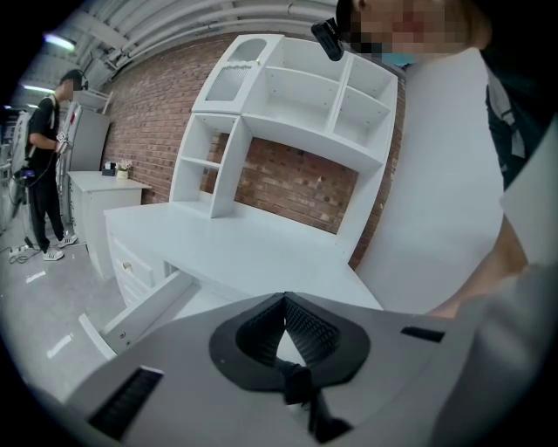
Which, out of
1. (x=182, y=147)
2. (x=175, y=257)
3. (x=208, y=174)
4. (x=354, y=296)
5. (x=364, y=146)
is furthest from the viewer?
(x=208, y=174)

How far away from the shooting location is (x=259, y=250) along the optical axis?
1.487ft

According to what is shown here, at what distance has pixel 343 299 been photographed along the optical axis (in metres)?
0.312

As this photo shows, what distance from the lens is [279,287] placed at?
29.4 cm

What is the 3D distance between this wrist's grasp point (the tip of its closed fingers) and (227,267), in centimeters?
24.3

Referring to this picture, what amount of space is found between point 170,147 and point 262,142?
2.669 ft

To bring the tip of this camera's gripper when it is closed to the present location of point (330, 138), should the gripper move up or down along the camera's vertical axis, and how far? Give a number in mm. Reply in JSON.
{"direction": "up", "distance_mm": 414}

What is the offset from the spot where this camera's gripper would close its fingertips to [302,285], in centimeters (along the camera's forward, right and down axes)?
(21.7, 5.0, 11.1)

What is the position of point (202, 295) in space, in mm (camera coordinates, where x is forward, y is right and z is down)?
(317, -222, 205)

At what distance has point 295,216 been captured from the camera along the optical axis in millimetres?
868

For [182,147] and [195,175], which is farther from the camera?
[195,175]

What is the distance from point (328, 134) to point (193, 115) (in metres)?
0.672

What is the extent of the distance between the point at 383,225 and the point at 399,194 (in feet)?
0.791

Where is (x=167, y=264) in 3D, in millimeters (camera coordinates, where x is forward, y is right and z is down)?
(261, -280, 102)

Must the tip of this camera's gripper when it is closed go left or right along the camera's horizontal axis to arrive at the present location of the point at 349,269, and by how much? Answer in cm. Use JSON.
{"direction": "right", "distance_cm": 29.7}

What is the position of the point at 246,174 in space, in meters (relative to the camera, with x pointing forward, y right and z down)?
(0.830, -0.226, -0.332)

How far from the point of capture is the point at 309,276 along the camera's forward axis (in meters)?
0.388

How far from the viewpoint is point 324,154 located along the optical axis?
2.148 feet

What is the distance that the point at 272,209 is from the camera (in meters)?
0.867

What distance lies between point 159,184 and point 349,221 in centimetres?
148.7

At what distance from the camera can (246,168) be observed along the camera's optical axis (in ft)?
2.695

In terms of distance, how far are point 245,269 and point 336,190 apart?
0.755 meters

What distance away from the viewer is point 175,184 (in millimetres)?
574

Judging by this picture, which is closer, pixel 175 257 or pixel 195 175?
pixel 175 257

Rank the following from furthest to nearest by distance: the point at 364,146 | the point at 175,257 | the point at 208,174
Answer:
the point at 208,174, the point at 364,146, the point at 175,257

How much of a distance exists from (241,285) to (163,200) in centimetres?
118.4

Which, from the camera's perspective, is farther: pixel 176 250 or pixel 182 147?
pixel 182 147
